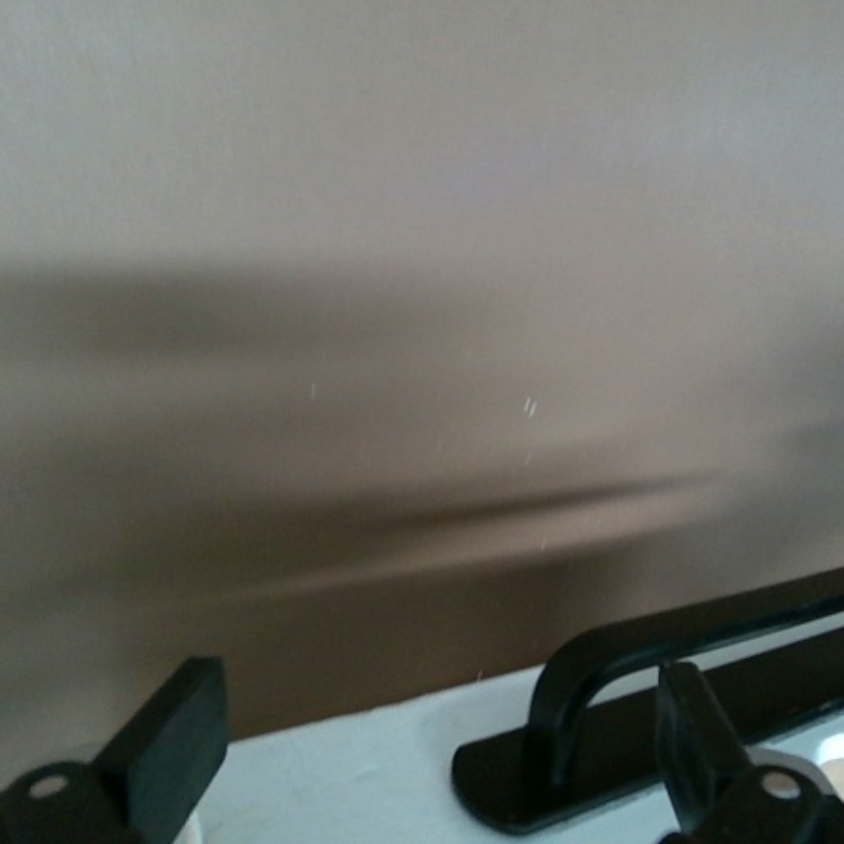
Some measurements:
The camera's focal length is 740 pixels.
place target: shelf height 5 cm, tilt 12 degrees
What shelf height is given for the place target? 5 cm
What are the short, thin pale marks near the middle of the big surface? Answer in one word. Scratches
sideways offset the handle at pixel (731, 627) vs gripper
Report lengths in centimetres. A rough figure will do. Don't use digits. right nine centimetres
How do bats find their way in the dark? Many bats make high-pitched sounds and listen for the echoes.
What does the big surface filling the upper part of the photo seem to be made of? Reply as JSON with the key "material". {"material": "metal"}
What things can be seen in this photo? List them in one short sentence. There is a dull, shiny metal surface, a white surface with a black handle, and two dark gripper fingers.
